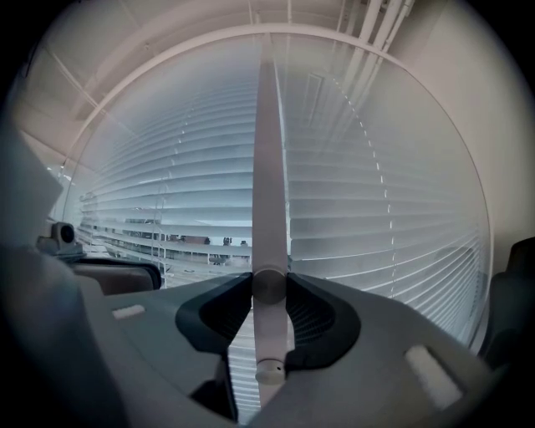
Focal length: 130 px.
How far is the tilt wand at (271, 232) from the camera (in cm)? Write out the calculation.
Actual size: about 2.9 cm
Opposite edges: (252, 232), (286, 232)
Size in pixels = 286 - 252 = 34 px
Depth = focal length * actual size / size in pixels = 130 * 2.9 / 34 = 11.1 cm
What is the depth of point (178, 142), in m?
0.184
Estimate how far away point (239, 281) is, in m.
0.085
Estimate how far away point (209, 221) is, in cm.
15.5
